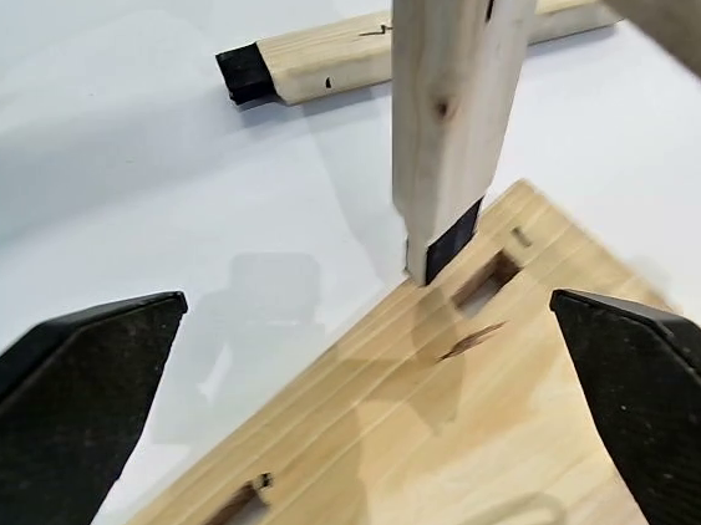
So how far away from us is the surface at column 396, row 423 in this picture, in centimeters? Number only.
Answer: 14
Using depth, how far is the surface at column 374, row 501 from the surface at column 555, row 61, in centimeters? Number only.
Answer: 26
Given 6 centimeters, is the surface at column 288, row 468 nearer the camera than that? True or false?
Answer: false
